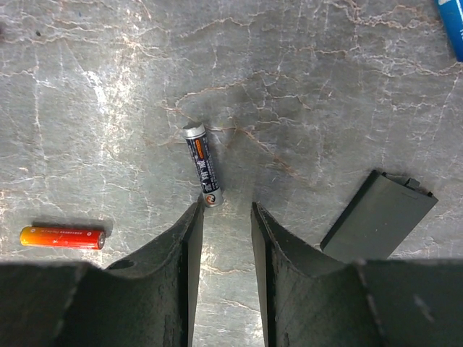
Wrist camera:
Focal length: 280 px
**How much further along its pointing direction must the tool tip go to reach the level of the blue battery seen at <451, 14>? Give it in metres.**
About 0.031 m, forward only.

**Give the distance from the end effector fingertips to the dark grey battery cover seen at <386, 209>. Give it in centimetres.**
It's 8.4 cm.

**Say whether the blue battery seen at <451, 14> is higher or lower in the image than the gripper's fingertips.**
The blue battery seen at <451, 14> is higher in the image.

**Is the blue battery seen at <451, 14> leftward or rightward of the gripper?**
That's right.

